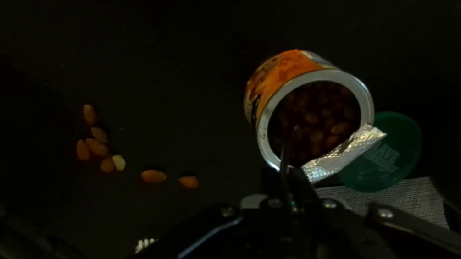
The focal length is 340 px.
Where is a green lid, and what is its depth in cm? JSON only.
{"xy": [381, 167], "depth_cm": 33.3}
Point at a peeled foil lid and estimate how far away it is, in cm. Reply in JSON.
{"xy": [324, 166], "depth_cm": 20.2}
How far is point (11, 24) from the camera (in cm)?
24.3
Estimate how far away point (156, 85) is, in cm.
27.5
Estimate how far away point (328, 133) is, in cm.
20.6
